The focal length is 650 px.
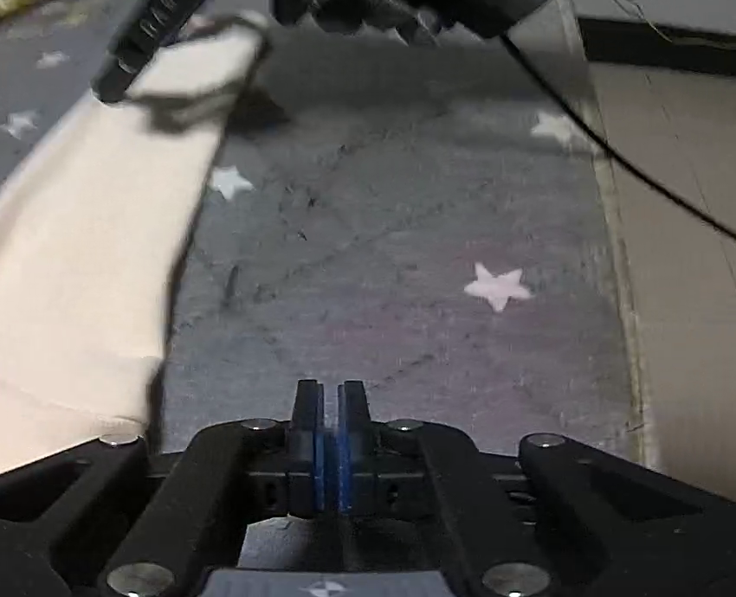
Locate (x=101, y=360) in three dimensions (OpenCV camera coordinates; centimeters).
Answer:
(-8.6, 2.1, 19.6)

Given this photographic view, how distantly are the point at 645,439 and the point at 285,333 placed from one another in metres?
0.12

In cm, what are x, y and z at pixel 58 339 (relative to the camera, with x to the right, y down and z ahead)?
(-10.5, 1.6, 20.2)

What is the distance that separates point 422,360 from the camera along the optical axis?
196 mm

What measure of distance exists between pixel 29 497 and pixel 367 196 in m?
0.19

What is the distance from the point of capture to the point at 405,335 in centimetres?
20.4

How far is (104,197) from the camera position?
0.26 meters

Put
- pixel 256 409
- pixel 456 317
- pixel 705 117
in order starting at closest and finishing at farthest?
pixel 256 409 < pixel 456 317 < pixel 705 117

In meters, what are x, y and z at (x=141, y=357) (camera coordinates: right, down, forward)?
(-0.072, 0.020, 0.197)

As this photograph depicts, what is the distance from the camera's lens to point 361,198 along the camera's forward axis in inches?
9.91

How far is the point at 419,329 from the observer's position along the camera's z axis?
205 millimetres

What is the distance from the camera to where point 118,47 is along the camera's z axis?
10.11 inches

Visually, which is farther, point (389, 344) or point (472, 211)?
point (472, 211)

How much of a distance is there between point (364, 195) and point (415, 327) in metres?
0.07

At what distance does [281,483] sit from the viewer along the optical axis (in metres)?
0.10

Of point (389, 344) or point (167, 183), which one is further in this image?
point (167, 183)

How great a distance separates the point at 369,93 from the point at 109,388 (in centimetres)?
19.6

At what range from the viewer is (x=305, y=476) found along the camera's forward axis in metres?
0.10

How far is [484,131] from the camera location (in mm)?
283

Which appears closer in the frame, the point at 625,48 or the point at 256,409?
the point at 256,409

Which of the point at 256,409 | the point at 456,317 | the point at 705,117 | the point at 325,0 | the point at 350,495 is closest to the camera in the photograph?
the point at 350,495

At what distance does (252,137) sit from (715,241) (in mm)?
1147

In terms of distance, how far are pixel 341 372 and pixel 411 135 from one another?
0.431ft
